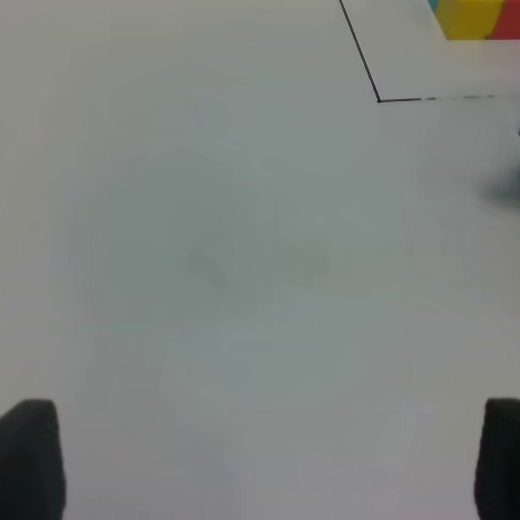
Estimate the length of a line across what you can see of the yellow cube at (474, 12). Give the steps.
Physical size ≈ 5.3 cm
Opposite edges: (435, 12), (500, 12)
Apparent size = 500 - 435 = 65 px
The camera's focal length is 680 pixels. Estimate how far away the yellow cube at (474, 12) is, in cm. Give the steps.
Distance = focal length · physical size / apparent size = 680 · 5.3 / 65 = 55.4 cm
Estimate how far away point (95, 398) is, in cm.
36.3
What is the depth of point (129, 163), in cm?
46.7
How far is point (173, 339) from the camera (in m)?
0.387
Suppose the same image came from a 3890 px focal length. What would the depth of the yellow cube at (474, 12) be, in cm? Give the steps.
Distance = focal length · physical size / apparent size = 3890 · 5.3 / 65 = 317.2 cm
